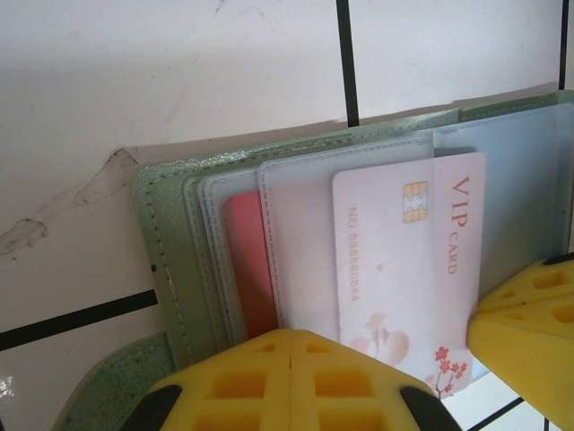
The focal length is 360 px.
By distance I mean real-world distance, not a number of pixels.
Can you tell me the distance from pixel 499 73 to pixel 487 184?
0.130 ft

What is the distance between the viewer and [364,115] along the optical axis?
0.101 metres

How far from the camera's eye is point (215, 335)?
90 mm

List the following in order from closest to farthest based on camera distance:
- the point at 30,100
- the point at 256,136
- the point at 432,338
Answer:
the point at 30,100 < the point at 256,136 < the point at 432,338

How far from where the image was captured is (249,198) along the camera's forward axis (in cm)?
8.5

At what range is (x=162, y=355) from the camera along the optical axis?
87 mm

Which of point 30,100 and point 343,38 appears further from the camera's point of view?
point 343,38

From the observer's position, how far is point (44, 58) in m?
0.068

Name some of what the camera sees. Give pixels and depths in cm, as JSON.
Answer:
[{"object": "pale whitish credit card", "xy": [404, 261], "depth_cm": 10.3}, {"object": "red card", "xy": [248, 269], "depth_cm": 8.7}]

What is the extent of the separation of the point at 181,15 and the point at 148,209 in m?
0.043

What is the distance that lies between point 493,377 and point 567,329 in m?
0.066

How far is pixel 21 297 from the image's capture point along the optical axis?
0.241 ft

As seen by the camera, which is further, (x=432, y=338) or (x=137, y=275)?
(x=432, y=338)

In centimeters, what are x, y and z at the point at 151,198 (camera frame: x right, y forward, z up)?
(-3.0, 7.8, 0.4)

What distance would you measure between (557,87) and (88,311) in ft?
0.576

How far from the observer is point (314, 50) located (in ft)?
0.301

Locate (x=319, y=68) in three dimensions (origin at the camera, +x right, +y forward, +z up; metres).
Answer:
(0.009, 0.093, 0.039)

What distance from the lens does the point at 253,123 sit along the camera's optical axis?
88 millimetres
